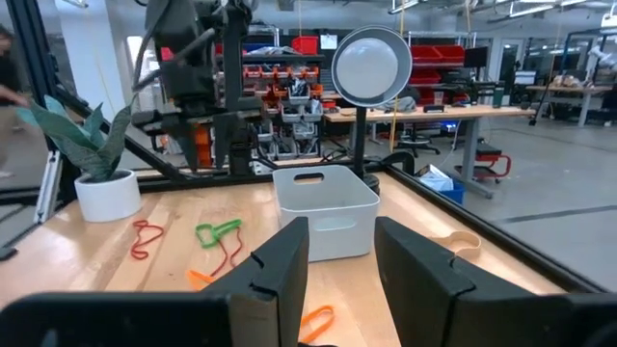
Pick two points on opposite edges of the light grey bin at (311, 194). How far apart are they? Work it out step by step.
Physical size: about 13.2 cm
Edge pixels: (280, 217), (378, 204)
Size in the image = sqrt((378 - 280)^2 + (217 - 204)^2) = 99 px
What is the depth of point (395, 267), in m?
0.085
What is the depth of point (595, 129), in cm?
514.8
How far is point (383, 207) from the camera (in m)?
0.598
